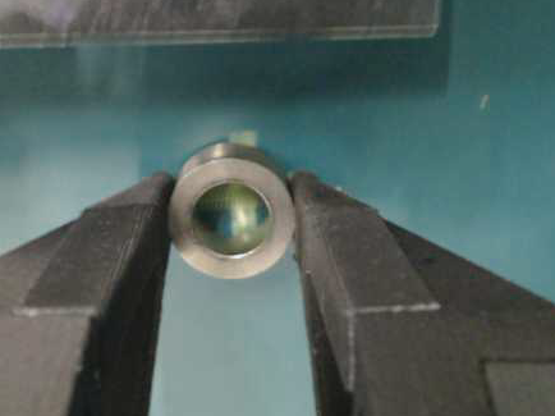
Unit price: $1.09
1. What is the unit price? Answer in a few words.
$1.09
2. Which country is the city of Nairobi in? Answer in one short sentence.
Nairobi is in Kenya.
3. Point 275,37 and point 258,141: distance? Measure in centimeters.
3.6 cm.
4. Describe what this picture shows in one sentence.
Two dark gripper fingers are on either side of a small hollow metal cylinder, above a blue-green surface.
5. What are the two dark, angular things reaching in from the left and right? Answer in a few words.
Gripper fingers
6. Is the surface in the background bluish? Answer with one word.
Yes
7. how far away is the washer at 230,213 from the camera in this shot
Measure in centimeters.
17.6 cm.
